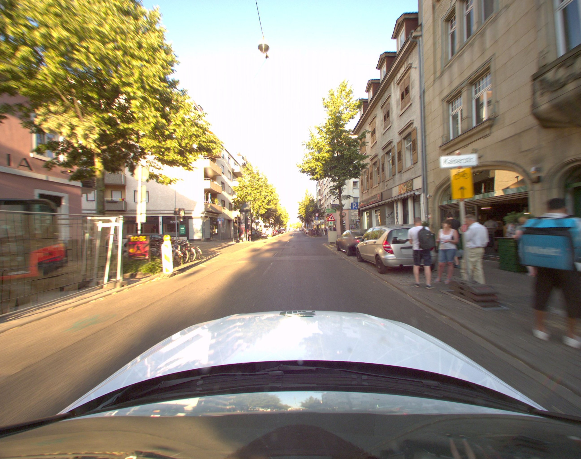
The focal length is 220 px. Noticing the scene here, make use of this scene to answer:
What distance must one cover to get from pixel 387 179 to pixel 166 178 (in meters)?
14.8

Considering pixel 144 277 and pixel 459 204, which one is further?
pixel 459 204

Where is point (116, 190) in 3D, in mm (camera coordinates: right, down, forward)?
(-20886, -4360, 25492)

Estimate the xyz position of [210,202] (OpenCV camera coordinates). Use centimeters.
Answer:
(-1178, -353, 3032)

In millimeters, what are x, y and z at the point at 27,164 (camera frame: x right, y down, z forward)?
(-12228, -2877, 9943)

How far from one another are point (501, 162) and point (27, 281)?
14.5 metres

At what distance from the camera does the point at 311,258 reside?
11.4m

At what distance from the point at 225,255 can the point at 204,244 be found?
550 inches

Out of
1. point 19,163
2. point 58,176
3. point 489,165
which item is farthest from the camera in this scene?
point 58,176

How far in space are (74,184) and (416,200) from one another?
65.0ft

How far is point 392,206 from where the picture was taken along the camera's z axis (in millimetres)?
17275

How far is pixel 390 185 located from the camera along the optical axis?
16.4 m

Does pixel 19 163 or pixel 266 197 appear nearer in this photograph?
pixel 19 163

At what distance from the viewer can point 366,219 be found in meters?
23.2

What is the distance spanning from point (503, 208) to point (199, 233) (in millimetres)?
29178

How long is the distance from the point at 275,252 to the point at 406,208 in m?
9.36

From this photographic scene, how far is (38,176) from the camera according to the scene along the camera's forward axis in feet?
33.9

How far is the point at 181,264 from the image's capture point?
33.8ft

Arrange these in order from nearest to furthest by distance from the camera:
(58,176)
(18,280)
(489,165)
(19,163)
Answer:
1. (18,280)
2. (489,165)
3. (19,163)
4. (58,176)

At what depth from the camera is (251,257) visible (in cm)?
1202

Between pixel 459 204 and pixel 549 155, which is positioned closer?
pixel 549 155

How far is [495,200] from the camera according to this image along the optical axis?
26.8 feet

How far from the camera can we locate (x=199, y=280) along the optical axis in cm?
692
